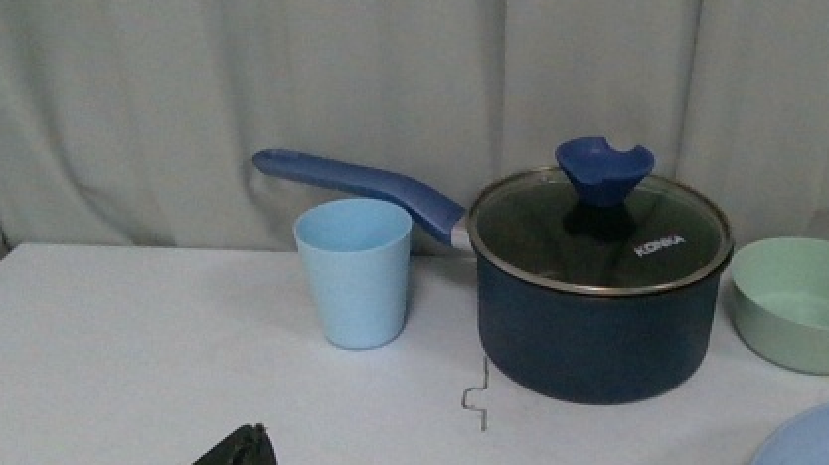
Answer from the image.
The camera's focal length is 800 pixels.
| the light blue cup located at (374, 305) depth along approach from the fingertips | 0.365 m |
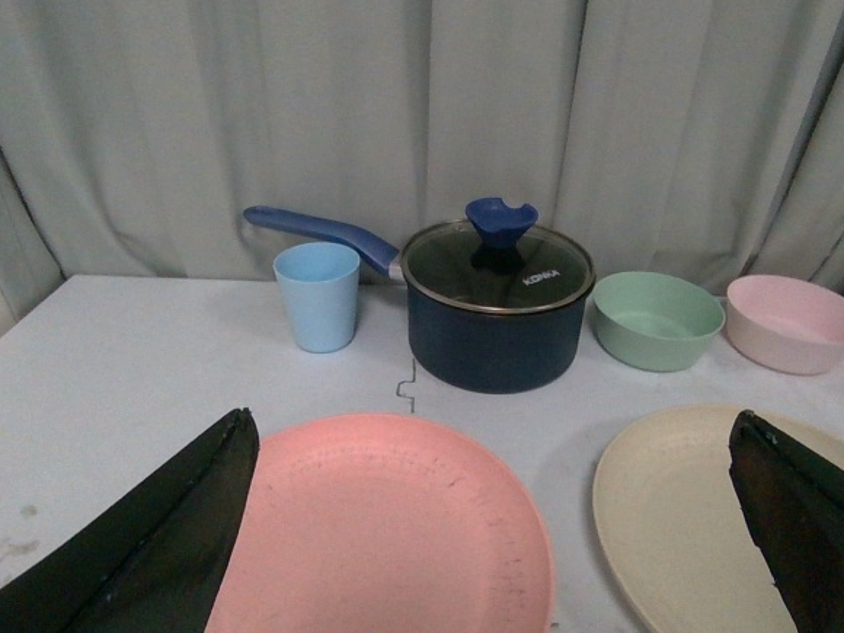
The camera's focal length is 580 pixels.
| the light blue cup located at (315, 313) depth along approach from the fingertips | 0.360 m |
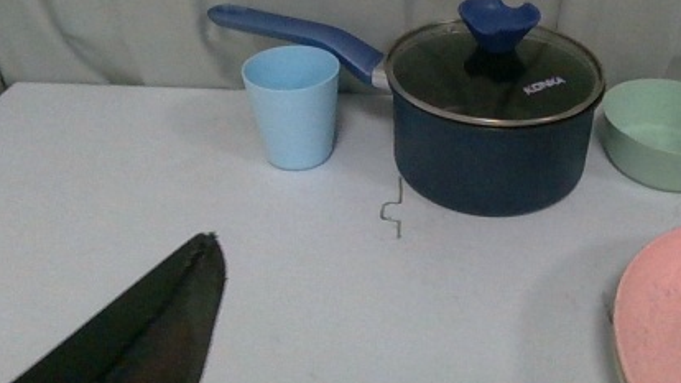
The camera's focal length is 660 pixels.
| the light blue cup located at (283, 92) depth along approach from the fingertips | 0.353 m |
